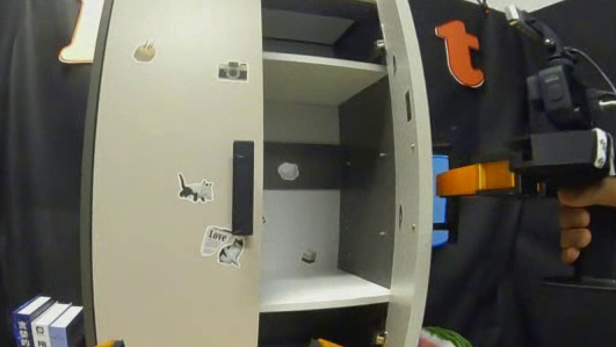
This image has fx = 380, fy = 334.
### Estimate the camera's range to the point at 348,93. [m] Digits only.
0.795

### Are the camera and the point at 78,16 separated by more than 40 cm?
Yes

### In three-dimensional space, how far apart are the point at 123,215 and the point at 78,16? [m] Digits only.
0.832

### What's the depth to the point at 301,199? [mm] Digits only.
870

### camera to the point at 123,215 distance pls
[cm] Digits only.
46.6

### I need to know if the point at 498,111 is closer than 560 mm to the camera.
No

